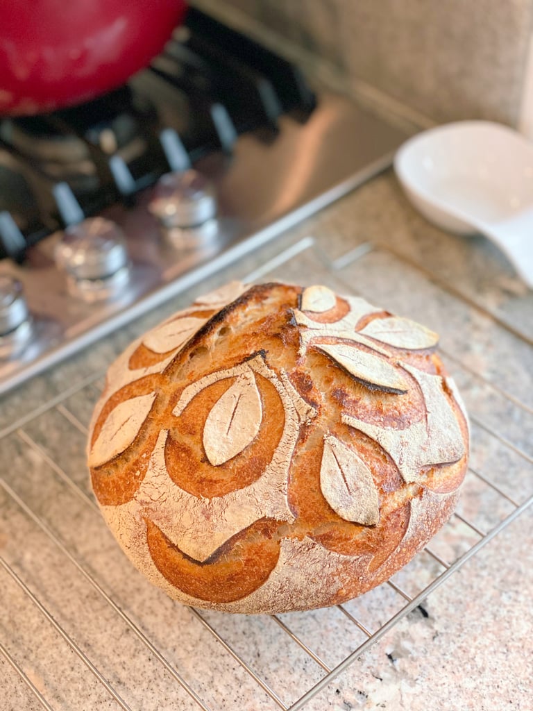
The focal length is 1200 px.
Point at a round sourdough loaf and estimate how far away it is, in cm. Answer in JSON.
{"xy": [275, 447], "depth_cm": 69.7}
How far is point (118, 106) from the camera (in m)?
1.037
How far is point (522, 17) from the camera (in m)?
0.942
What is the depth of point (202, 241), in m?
0.992
